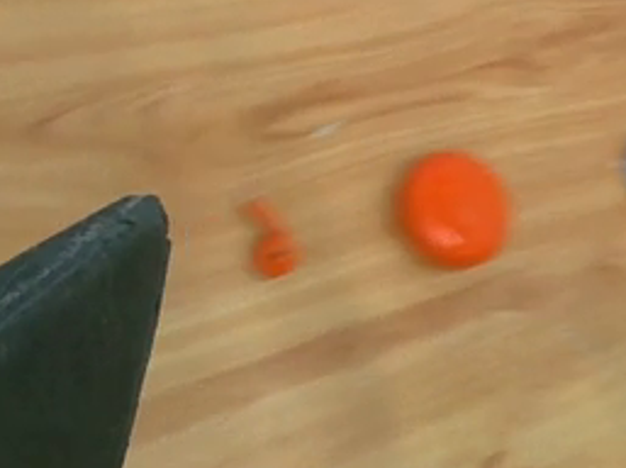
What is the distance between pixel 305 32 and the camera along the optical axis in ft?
1.324

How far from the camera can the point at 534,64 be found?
44.4 cm

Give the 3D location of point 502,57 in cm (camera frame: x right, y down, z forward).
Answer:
(9.0, -8.3, 43.8)

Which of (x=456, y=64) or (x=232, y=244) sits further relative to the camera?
(x=456, y=64)

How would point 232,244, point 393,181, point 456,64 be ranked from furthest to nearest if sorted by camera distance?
1. point 456,64
2. point 393,181
3. point 232,244

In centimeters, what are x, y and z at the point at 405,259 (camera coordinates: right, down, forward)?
(3.8, 1.0, 38.9)

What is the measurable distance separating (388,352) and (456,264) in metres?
0.044

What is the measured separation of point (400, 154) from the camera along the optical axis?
1.322 feet

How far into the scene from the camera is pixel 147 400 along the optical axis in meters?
0.339

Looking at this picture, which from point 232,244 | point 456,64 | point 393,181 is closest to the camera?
point 232,244

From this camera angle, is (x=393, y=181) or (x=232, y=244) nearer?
(x=232, y=244)

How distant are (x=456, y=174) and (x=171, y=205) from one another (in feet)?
0.372

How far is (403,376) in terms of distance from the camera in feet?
1.229

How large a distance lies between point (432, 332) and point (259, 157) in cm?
9.8

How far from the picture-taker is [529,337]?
400 millimetres

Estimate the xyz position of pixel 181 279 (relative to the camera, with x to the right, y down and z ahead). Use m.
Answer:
(-0.047, 0.015, 0.355)

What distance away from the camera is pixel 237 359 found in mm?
354

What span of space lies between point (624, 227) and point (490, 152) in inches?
2.97

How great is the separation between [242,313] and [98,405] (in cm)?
23.1

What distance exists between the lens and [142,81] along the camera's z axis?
14.63 inches

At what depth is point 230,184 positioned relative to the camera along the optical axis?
37.2cm

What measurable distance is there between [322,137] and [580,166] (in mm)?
129
